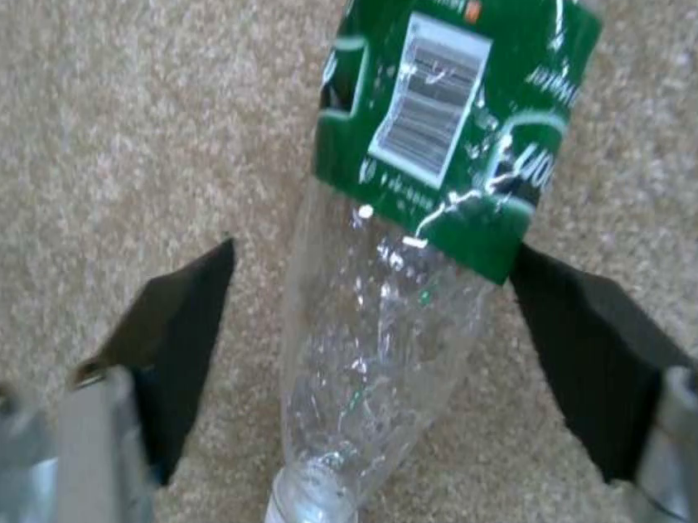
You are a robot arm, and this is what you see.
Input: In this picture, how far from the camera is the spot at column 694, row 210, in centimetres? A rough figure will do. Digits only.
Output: 12
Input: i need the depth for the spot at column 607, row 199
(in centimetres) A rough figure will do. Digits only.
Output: 13
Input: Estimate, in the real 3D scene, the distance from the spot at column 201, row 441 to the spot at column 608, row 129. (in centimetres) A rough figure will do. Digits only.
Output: 19
